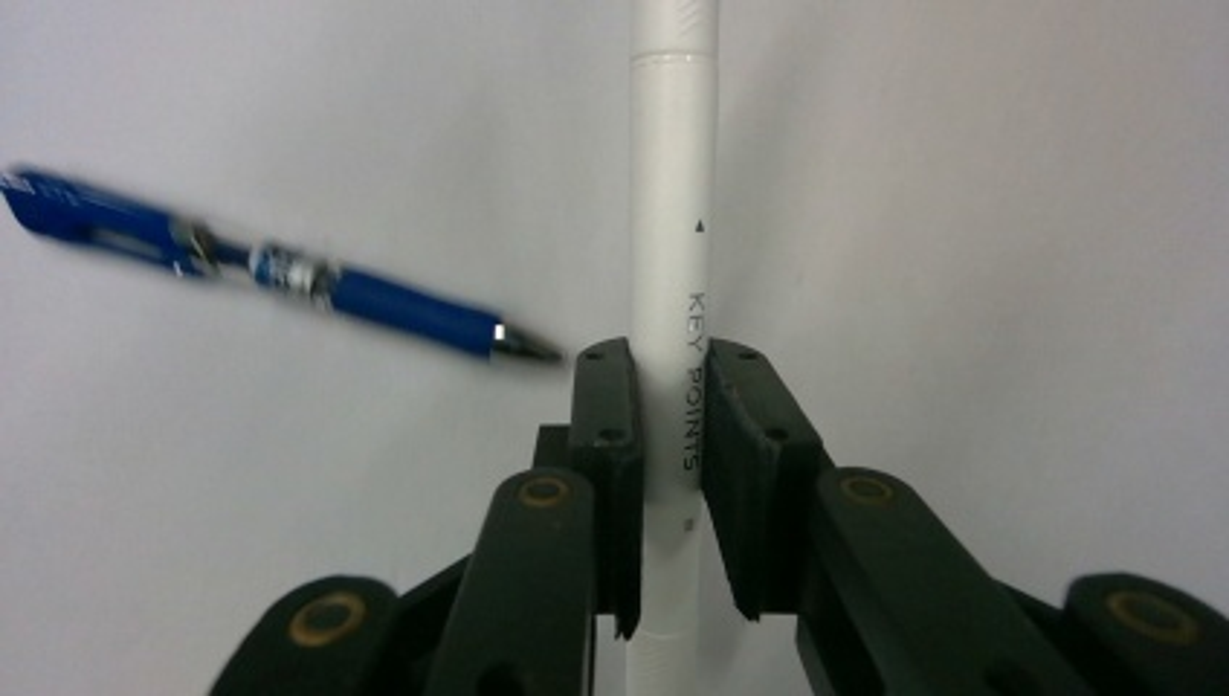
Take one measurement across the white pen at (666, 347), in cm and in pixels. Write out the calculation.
Actual span ≈ 1.0 cm
Opposite edges: (630, 347), (705, 348)
Span in the image = sqrt((705 - 630)^2 + (348 - 347)^2) = 75 px
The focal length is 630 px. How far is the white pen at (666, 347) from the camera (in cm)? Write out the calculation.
Depth = focal length * actual span / span in the image = 630 * 1.0 / 75 = 8.4 cm
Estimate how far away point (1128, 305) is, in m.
0.143
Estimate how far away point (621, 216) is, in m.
0.151
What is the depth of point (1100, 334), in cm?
14.2
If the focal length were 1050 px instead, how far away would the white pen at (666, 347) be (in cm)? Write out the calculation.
Depth = focal length * actual span / span in the image = 1050 * 1.0 / 75 = 14.0 cm
